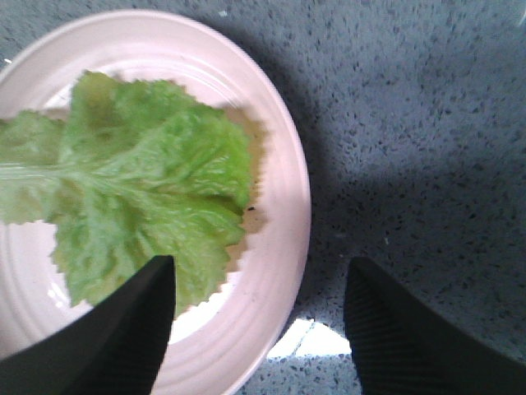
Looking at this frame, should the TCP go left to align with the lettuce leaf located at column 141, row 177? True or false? True
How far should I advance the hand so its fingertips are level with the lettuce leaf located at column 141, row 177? Close to 0.085 meters.
